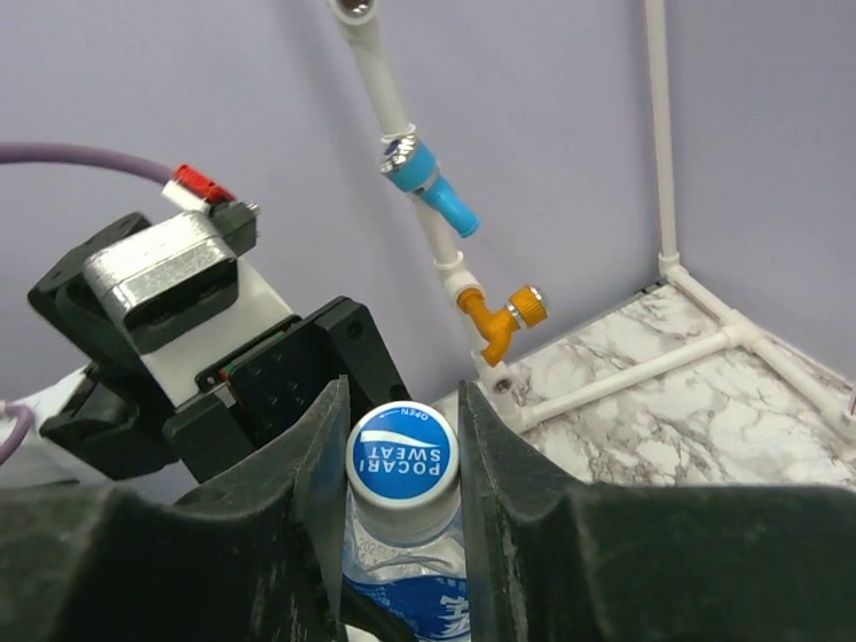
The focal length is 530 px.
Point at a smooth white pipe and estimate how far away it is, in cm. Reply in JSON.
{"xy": [717, 341], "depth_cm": 75.7}
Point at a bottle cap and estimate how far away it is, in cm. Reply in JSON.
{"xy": [403, 447], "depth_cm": 12.7}
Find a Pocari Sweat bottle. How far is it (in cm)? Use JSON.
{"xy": [403, 558], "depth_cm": 15.2}
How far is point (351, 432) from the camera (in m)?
0.111
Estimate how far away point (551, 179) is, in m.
0.762
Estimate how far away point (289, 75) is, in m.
0.575
